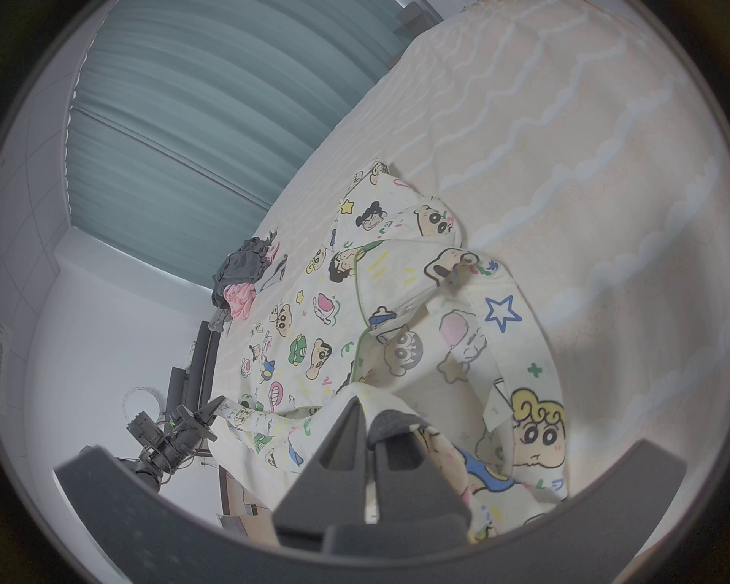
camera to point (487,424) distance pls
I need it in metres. ~0.09m.
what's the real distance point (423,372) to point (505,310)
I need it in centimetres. ~7cm.
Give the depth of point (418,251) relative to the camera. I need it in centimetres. ~13cm.
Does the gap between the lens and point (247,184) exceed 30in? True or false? True.
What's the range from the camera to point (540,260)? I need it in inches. ~4in.
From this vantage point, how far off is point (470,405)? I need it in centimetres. ~10cm.
